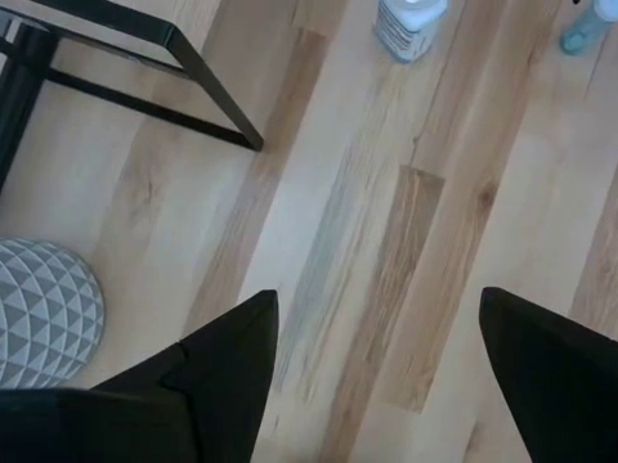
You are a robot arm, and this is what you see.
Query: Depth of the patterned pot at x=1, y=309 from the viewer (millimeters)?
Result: 257 mm.
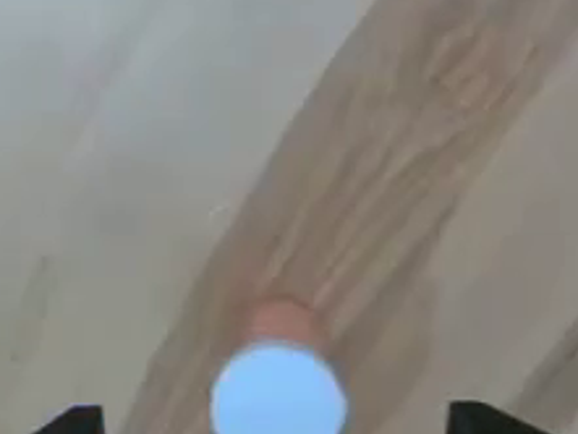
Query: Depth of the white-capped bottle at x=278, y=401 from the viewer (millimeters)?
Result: 165 mm.
